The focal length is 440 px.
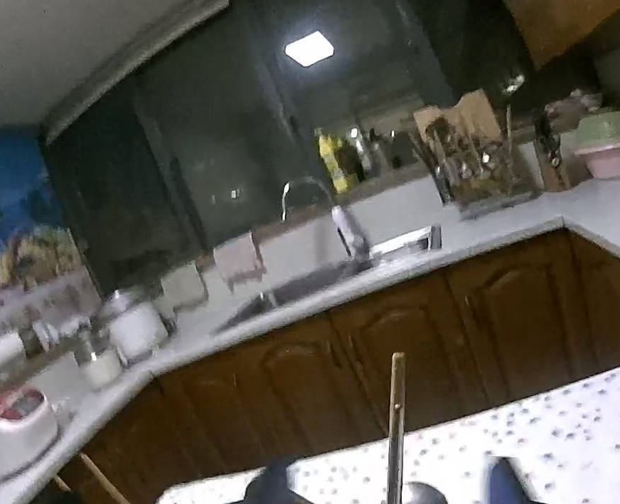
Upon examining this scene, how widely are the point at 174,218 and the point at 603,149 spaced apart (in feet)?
6.230

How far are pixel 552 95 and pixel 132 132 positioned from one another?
198.8cm

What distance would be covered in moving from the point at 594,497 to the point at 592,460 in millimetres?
48

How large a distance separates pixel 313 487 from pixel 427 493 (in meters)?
0.343

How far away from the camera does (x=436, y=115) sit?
1.448m

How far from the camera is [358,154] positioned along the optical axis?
68.91 inches

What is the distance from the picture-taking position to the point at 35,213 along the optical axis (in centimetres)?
203.7

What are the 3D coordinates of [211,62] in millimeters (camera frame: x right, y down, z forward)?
(-502, -941, 1976)

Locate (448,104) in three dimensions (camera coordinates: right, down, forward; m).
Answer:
(0.540, -0.636, 1.696)

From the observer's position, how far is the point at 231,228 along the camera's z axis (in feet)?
6.820

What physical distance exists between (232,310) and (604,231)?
1.402 metres

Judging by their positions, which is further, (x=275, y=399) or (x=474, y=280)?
(x=275, y=399)

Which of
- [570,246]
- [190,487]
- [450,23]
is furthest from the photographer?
[450,23]

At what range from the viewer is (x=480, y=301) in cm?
112.5

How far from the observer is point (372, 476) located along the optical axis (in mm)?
439

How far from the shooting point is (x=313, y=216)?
1773 mm

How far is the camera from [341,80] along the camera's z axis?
5.989ft

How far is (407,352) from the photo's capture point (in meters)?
1.212

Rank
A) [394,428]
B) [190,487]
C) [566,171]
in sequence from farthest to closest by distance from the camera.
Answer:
[566,171] > [190,487] > [394,428]

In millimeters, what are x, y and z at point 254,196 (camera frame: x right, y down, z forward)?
(-256, -262, 2016)

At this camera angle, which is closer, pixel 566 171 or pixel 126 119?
pixel 566 171

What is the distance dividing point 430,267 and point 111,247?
1.842m

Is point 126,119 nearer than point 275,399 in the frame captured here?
No
